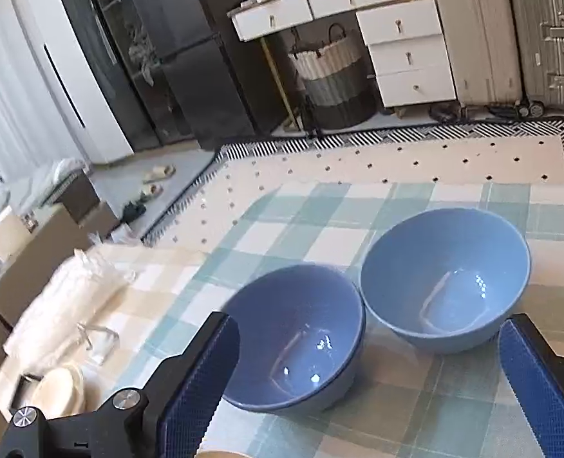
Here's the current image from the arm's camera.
Please compare point column 501, row 249 and point column 149, row 96 and say which is nearer to the camera.
A) point column 501, row 249
B) point column 149, row 96

A

Distance of point column 226, row 118 relative to point column 149, row 96?
A) 0.44 meters
B) 0.83 meters

B

From where the camera stands, is point column 226, row 118 or point column 68, row 206 closer?
A) point column 68, row 206
B) point column 226, row 118

A

